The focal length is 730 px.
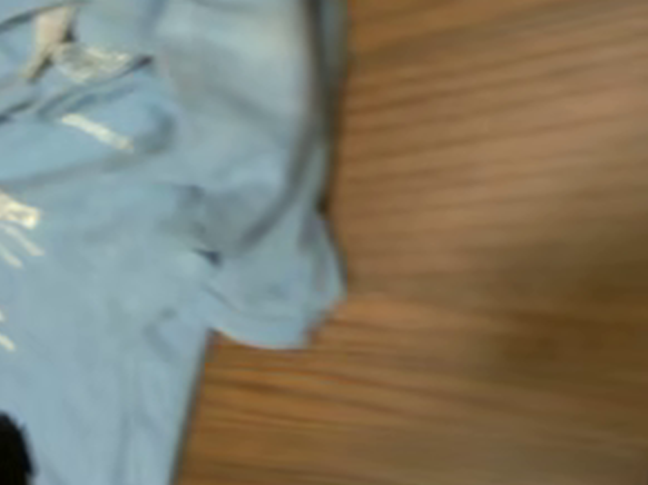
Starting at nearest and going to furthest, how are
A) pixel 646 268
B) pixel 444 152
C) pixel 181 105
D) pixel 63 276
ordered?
pixel 646 268 → pixel 444 152 → pixel 181 105 → pixel 63 276

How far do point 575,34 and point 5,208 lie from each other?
0.272m

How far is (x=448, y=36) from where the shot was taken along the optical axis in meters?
0.273

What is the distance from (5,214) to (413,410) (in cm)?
21.6

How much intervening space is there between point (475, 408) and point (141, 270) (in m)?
0.157

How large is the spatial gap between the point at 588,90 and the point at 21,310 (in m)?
0.275

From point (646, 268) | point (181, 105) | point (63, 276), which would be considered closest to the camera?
point (646, 268)

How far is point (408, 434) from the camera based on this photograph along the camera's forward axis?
0.290m

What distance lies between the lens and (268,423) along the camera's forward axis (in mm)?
312

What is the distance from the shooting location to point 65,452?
349mm

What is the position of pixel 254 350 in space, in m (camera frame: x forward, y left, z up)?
(0.312, 0.029, -0.045)

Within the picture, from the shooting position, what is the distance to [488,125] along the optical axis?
27.0 cm

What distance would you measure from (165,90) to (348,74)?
3.35 inches

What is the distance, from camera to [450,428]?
284 mm

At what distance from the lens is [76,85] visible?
33.5 cm

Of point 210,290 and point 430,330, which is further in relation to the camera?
point 210,290

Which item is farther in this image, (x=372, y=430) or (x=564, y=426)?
(x=372, y=430)

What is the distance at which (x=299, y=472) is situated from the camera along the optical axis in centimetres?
30.8

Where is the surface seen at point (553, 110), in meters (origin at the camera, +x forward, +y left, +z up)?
(0.262, -0.085, 0.049)

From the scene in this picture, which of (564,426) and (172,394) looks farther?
(172,394)

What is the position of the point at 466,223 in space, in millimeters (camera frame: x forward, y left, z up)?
(276, -55, 7)

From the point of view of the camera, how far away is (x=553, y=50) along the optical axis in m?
0.260

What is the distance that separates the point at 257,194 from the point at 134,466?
0.450 ft
